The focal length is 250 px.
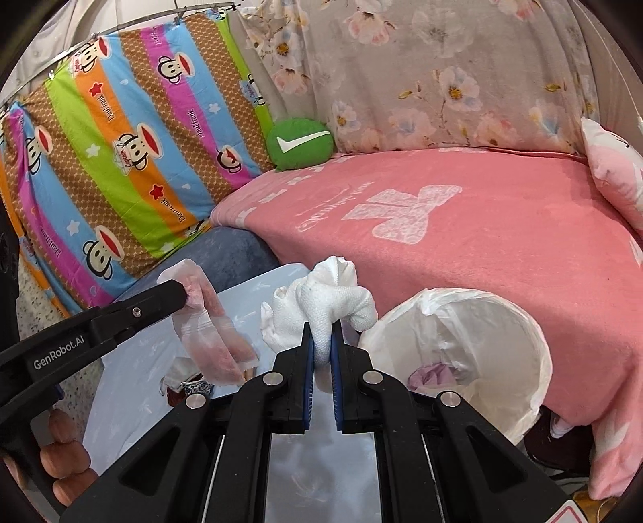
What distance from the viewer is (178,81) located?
2.393 ft

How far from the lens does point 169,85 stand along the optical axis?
27.88 inches

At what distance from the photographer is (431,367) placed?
1.360ft

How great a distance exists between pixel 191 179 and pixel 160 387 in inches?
35.92

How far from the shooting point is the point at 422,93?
693mm

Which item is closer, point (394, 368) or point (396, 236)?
point (394, 368)

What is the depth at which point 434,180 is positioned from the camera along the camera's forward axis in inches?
23.48

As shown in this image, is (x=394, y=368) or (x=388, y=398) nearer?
(x=388, y=398)

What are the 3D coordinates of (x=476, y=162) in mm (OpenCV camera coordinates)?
(476, -335, 612)

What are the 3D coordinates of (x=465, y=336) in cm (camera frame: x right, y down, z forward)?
(23.1, 10.7, 34.7)

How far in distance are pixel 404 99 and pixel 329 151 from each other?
519 mm

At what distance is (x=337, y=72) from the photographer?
834 millimetres

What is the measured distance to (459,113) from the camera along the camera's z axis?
0.66 meters

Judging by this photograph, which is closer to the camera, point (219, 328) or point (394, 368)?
point (219, 328)

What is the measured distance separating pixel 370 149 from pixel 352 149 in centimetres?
10.0

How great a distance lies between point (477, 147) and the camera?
0.72 meters

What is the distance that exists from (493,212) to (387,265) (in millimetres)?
253

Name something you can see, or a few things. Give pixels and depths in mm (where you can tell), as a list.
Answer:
- tissue (209,334): 146 mm
- white-lined trash bin (537,346)
- pinkish scrap (432,374): 407 mm
- crumpled white wad (332,295): 131 mm
- pink blanket (462,249): 360 mm
- pink pillow (615,173)
